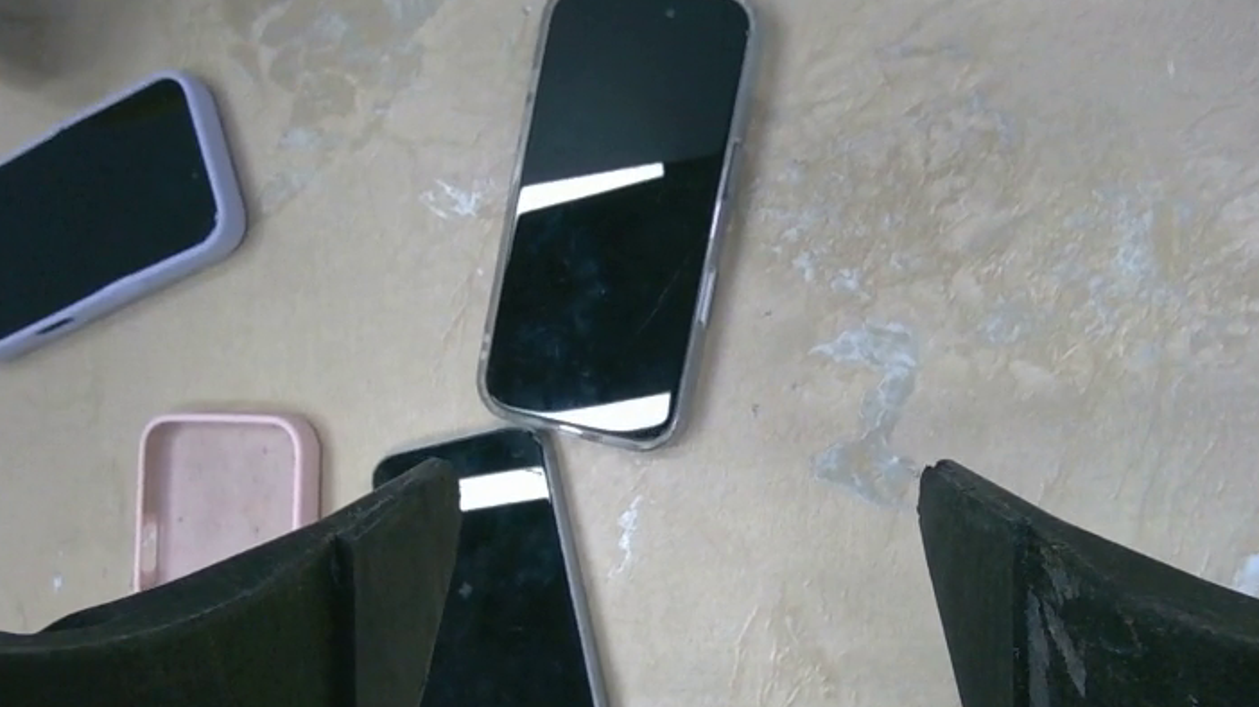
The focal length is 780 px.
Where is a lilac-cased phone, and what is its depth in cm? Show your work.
Position in the image: (81, 210)
Opposite edges: (41, 141), (121, 307)
Size in pixels = sqrt((121 - 41)**2 + (307 - 141)**2) = 184 px
Real size ~ 7.7 cm
Depth = focal length * real size / size in pixels = 780 * 7.7 / 184 = 32.6 cm
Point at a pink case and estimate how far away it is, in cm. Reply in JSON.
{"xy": [217, 483], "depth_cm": 30.6}
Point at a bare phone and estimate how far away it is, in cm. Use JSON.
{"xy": [506, 655], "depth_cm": 27.0}
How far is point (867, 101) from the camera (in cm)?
24.6
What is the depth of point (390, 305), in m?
0.288
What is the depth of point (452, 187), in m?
0.281
